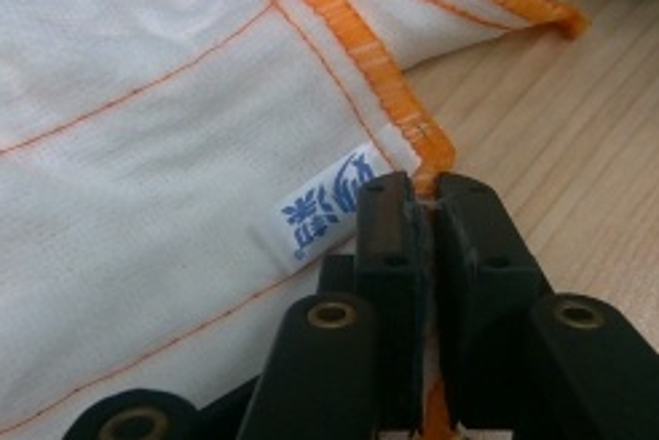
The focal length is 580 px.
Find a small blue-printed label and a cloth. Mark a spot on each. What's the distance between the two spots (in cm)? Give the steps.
Small blue-printed label: at (317, 210), depth ≈ 10.0 cm
Cloth: at (108, 103), depth ≈ 11.1 cm
Offset in the image plane ≈ 4.6 cm
Depth offset = 11.1 - 10.0 = 1.1 cm
Total distance = √(offset in the image plane² + depth offset²) = √(4.6² + 1.1²) = 4.7 cm
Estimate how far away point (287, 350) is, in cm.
6.5
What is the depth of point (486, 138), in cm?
12.5
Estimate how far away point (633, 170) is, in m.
0.120
